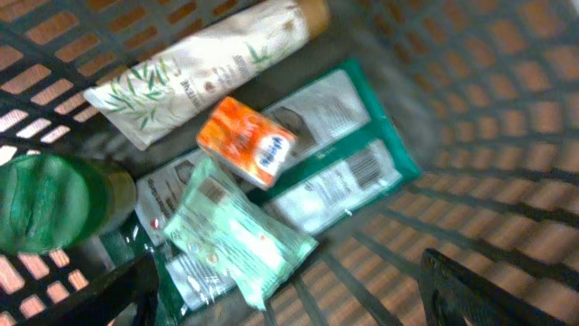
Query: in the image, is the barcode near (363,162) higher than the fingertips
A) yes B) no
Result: A) yes
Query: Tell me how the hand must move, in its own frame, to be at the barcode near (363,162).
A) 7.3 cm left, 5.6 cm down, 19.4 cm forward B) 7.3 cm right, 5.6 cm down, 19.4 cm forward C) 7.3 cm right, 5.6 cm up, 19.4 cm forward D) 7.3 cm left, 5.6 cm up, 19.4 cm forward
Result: B) 7.3 cm right, 5.6 cm down, 19.4 cm forward
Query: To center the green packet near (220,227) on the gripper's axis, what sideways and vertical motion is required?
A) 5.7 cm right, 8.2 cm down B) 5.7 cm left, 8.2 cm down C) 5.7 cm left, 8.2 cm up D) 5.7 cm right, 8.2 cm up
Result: B) 5.7 cm left, 8.2 cm down
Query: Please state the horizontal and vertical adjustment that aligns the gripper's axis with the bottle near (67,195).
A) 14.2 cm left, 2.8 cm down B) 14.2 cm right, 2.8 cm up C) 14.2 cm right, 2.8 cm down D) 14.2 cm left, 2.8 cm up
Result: A) 14.2 cm left, 2.8 cm down
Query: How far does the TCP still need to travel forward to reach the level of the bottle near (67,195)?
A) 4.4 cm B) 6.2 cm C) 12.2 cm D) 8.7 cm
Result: D) 8.7 cm
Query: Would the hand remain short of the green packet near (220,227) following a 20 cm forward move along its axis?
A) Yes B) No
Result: B) No
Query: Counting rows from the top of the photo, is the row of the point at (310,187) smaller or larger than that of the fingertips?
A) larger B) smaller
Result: B) smaller
